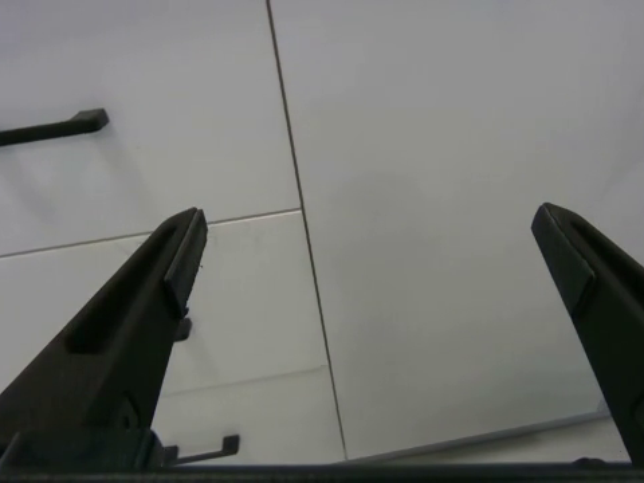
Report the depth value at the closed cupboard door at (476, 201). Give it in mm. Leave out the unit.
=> 424
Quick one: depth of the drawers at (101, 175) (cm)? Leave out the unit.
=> 37.7
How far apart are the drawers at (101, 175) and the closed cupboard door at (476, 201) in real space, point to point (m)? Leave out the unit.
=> 0.338
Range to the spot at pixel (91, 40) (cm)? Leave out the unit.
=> 32.2
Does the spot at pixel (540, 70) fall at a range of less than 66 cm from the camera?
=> Yep.
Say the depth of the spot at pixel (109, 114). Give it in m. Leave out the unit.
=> 0.351
